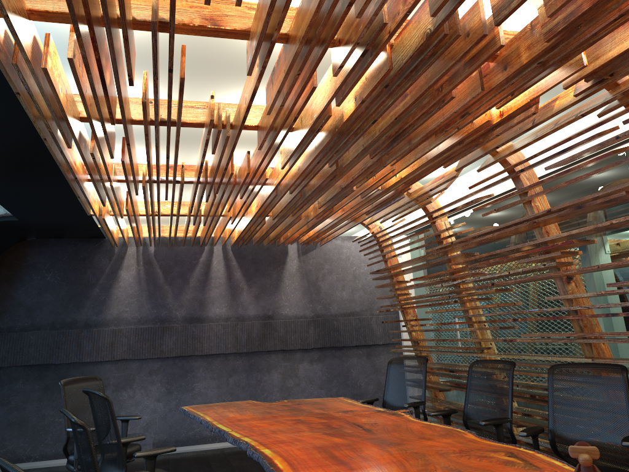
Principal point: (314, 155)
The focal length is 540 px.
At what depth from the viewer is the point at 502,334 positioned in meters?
6.82

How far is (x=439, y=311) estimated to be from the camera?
6.15m

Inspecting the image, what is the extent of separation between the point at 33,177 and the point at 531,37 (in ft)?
14.4

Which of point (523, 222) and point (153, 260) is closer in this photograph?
point (523, 222)

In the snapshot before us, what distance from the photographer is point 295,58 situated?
282cm

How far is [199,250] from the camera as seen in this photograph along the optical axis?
28.3 ft

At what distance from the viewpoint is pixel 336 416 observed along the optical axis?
4.82 m

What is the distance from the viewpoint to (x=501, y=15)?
255cm

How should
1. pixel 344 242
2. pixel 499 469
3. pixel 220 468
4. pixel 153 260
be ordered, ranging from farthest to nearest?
pixel 344 242
pixel 153 260
pixel 220 468
pixel 499 469

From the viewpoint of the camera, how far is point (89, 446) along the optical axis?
2.55 m

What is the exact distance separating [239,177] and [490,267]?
3.78 meters

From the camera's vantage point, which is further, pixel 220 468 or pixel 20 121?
pixel 220 468

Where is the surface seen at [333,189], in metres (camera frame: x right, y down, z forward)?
(0.21, 0.37, 5.75)

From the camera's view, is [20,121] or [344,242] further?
[344,242]

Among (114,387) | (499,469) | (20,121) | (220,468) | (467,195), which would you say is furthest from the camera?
(114,387)

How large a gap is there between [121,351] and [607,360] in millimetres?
6459

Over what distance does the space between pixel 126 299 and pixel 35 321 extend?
1.25m

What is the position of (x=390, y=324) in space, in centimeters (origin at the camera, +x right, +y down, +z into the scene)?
(128, 284, 902)

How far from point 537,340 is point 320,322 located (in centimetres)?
458

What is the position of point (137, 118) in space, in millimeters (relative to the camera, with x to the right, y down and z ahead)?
(-1299, -266, 3964)

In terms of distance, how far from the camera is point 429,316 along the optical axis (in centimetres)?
869

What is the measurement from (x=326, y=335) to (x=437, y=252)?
3519mm

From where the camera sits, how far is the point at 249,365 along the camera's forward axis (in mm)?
8274
